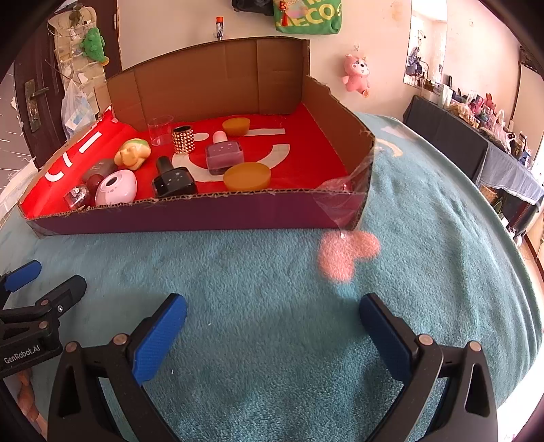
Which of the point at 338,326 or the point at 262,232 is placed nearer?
the point at 338,326

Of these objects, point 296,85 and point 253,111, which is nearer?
point 296,85

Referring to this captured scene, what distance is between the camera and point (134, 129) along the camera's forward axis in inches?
11.41

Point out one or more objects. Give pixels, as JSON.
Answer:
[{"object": "cluttered table", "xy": [493, 136]}]

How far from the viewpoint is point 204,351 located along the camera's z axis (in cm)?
9.1

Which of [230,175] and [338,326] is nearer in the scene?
[338,326]

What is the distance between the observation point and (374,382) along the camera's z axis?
0.076 m

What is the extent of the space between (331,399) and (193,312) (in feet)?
0.280

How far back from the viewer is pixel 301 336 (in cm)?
9.6

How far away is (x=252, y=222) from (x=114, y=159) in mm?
196

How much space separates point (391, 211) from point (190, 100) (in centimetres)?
33.2

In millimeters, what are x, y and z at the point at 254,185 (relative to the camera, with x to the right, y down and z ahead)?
(-13, -36, 145)

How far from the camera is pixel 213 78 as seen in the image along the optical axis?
24.7 centimetres

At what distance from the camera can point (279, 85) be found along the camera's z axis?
260mm

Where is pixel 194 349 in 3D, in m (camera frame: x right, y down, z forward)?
(-0.040, 0.059, 0.091)

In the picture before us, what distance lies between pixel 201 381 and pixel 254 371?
0.027 metres

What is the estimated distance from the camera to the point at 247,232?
14.3 centimetres

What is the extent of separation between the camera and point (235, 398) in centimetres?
7.5
